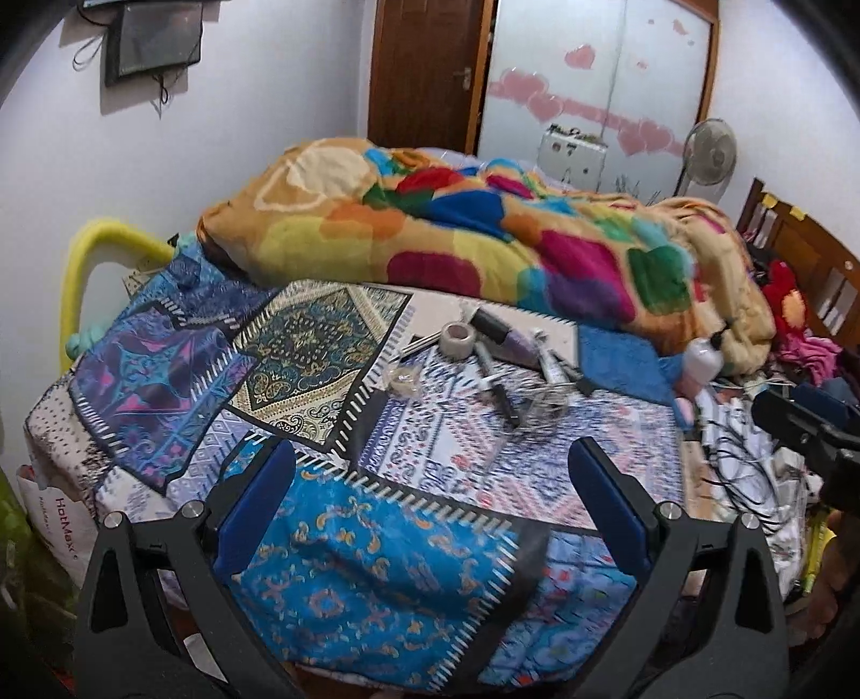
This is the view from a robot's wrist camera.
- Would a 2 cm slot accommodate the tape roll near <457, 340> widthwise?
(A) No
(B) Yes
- (A)
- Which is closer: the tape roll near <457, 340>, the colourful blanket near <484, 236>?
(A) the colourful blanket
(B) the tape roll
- (B)
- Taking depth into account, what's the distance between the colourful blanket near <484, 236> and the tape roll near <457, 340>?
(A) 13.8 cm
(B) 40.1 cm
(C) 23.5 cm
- (C)
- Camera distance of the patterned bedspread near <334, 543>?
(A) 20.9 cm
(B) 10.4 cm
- (A)
